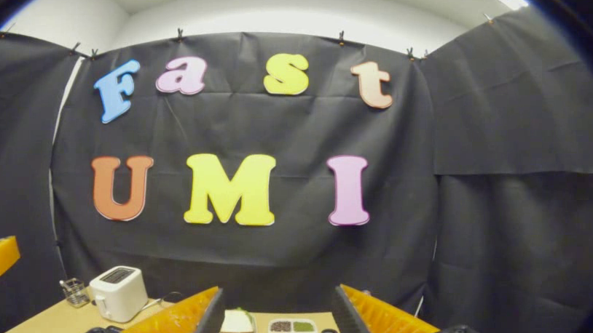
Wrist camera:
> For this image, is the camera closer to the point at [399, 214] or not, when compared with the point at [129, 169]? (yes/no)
No
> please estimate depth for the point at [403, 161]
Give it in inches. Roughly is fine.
38 inches
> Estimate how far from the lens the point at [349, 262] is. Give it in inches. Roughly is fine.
35 inches
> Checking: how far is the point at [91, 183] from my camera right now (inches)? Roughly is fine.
27 inches
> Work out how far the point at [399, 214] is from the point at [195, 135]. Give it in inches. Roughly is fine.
37 inches
